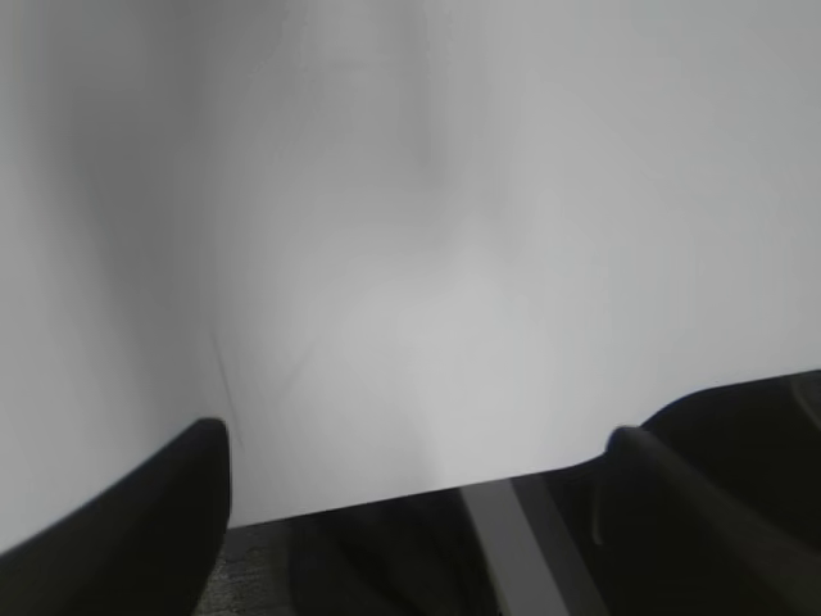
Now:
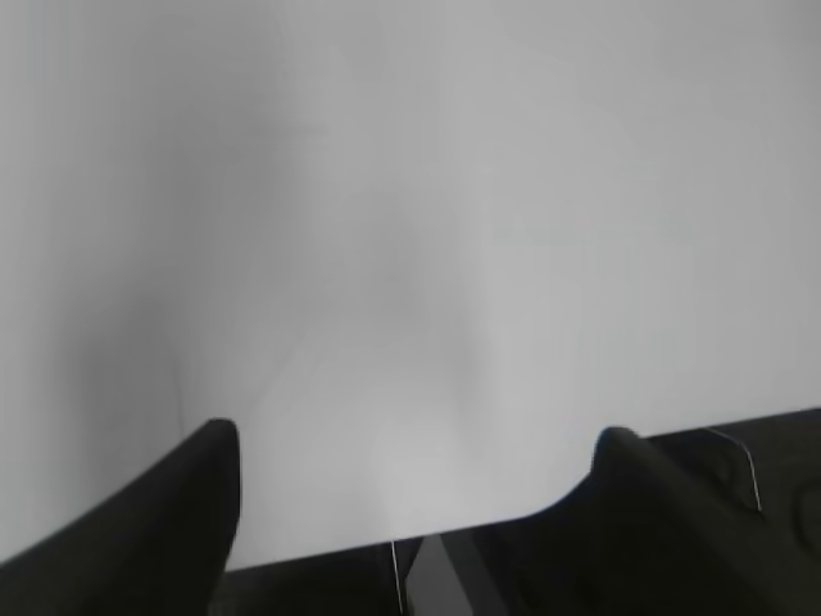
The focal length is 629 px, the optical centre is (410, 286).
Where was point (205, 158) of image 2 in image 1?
[232, 111]
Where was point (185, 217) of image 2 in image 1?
[216, 181]
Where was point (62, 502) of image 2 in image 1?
[126, 465]
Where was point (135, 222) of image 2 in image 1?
[163, 188]
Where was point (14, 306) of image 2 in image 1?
[49, 281]
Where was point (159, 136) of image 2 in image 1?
[178, 87]
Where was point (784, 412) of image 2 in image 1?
out of view
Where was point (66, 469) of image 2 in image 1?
[126, 435]
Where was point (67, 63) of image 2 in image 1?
[62, 0]
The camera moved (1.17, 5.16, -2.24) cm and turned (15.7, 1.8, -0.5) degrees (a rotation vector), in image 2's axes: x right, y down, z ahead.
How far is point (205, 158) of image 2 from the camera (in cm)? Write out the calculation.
In image 1: (232, 111)
Lens distortion: small
Corrected for the turn = (232, 111) rotated by (-15.7, -1.8, 0.5) degrees = (218, 285)
Parallax in y = 285 - 158 = 127 px
Pixels from centre = 285 - 286 = -1 px
Depth = (focal length * move down - pixels from centre * move ahead) / parallax = (629 * 5.16 - (-1) * (-2.24)) / 127 = (3245.64 - 2.24) / 127 = 3243.4 / 127 = 25.5 cm
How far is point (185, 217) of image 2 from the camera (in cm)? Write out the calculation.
In image 1: (216, 181)
Lens distortion: small
Corrected for the turn = (216, 181) rotated by (-15.7, -1.8, 0.5) degrees = (196, 353)
Parallax in y = 353 - 217 = 136 px
Pixels from centre = 353 - 286 = 67 px
Depth = (focal length * move down - pixels from centre * move ahead) / parallax = (629 * 5.16 - 67 * (-2.24)) / 136 = (3245.64 - (-150.08)) / 136 = 3395.72 / 136 = 25.0 cm
